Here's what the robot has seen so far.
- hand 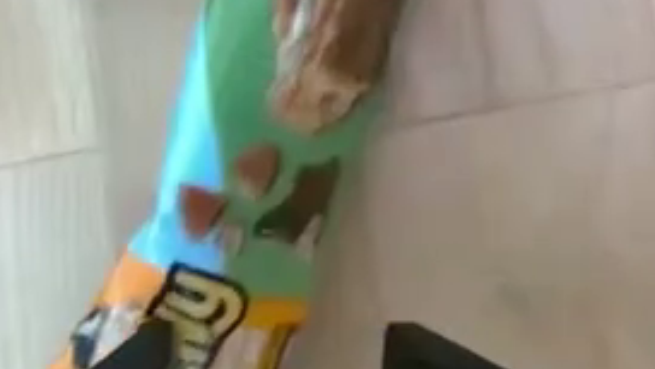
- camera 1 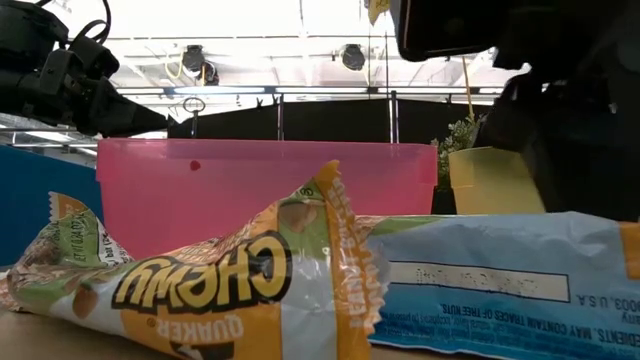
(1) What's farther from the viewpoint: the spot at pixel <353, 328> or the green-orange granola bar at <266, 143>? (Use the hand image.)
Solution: The more distant is the spot at pixel <353, 328>.
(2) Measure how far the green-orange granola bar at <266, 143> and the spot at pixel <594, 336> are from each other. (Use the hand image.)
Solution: Around 5.6 centimeters, point to point.
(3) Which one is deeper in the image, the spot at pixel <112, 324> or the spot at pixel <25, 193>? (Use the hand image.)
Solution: The spot at pixel <25, 193>.
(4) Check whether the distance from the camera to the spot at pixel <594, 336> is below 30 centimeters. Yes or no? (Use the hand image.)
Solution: Yes.
